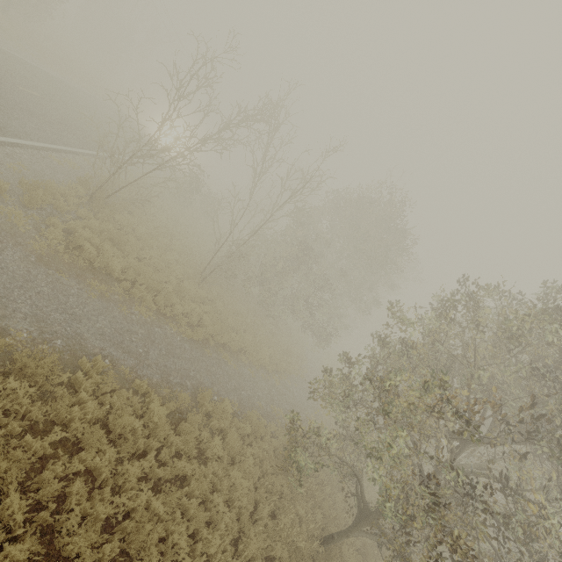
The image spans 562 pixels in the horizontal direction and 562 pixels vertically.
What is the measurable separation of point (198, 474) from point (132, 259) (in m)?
8.74

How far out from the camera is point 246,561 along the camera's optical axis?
7633 mm

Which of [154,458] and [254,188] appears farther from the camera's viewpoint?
[254,188]

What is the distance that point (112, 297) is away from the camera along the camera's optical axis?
10289 millimetres

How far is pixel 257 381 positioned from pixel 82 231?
10656mm

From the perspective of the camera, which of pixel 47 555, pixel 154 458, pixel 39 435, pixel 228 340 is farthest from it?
pixel 228 340

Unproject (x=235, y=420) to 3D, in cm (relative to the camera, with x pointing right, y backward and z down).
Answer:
(-176, -1092, 541)

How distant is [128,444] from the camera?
22.0 ft

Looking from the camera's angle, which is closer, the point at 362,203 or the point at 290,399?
the point at 290,399

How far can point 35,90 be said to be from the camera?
15.5 m

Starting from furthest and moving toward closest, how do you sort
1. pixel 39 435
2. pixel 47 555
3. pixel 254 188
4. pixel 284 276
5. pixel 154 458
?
pixel 284 276, pixel 254 188, pixel 154 458, pixel 39 435, pixel 47 555

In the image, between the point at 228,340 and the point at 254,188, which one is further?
the point at 254,188

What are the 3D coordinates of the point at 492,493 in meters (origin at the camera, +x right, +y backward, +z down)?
(4.18, -5.57, 4.20)

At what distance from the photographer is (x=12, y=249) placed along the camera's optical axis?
8.12 m

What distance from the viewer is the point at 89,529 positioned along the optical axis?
5.05m

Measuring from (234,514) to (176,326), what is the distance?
7.17 metres

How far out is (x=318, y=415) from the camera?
62.4 ft

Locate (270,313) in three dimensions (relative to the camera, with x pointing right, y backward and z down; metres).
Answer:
(-0.83, -21.12, 2.41)

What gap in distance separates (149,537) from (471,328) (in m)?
9.03

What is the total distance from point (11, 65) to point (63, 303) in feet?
53.6
